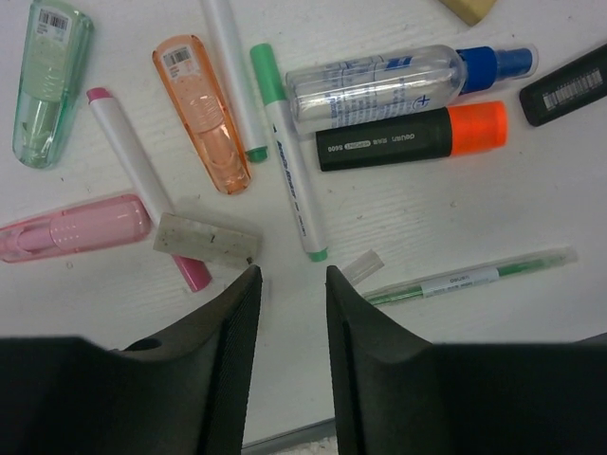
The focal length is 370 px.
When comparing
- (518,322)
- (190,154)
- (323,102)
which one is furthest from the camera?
(518,322)

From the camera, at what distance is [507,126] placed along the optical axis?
216 millimetres

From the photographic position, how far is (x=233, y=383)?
8.6cm

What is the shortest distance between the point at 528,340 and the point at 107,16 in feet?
1.037

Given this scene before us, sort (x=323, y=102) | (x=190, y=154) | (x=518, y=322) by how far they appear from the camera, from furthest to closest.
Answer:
(x=518, y=322) → (x=190, y=154) → (x=323, y=102)

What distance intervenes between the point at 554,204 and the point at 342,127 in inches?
5.56

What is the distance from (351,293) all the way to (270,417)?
6.58 inches

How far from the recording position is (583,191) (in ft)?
0.741

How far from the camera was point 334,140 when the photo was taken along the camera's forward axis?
20.0 centimetres

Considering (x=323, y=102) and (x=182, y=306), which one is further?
(x=182, y=306)

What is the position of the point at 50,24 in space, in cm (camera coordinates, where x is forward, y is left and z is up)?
(18.1, 12.8, 10.2)

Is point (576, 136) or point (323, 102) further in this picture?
point (576, 136)

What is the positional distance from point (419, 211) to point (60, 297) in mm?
220

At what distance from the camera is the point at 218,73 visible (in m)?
0.199

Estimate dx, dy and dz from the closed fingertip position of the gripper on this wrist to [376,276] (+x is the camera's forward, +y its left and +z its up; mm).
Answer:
(79, -49, -4)

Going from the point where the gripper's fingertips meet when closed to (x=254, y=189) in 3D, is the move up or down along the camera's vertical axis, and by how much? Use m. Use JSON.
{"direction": "up", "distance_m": 0.048}

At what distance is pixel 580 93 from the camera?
203mm

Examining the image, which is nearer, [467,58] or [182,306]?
[467,58]

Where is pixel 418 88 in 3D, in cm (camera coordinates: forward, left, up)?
(18.3, -5.4, 7.1)

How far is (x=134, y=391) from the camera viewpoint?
0.044 m

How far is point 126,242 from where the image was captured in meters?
0.207

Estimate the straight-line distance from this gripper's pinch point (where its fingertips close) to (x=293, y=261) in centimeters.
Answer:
7.4

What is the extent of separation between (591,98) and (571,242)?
86 mm

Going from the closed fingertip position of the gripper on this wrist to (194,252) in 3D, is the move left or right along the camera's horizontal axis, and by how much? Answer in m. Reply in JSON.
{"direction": "left", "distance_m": 0.053}

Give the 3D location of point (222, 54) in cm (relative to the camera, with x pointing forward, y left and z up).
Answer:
(19.3, 4.6, 9.3)

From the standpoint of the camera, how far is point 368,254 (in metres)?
0.223

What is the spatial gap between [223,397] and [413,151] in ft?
0.547
